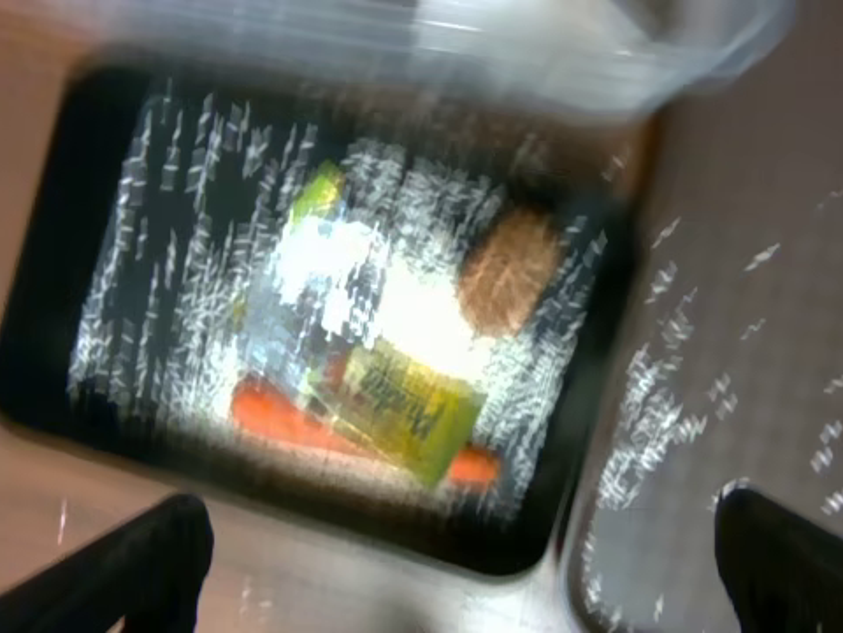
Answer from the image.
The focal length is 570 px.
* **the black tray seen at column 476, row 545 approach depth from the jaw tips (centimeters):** 13.8
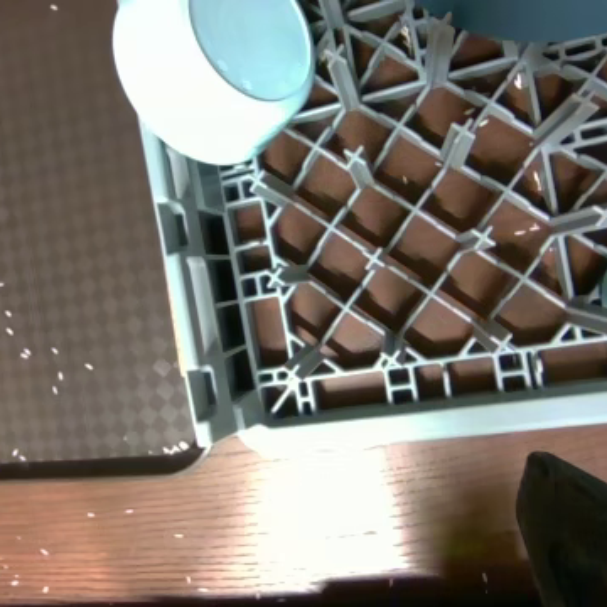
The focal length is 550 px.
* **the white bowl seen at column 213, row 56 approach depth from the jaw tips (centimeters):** 23.0
